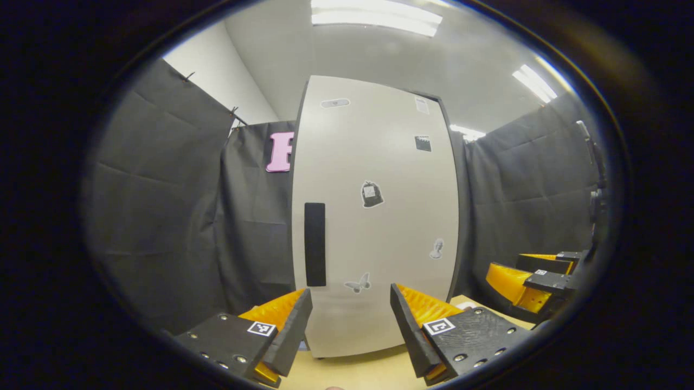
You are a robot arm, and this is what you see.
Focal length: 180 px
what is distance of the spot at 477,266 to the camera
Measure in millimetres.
826 millimetres
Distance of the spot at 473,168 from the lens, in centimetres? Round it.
106 centimetres
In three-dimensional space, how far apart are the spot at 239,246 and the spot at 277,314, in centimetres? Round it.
106 centimetres
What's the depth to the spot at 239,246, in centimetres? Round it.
91 centimetres
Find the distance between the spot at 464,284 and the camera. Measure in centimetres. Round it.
88 centimetres
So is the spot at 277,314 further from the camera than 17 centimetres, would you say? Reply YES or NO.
NO
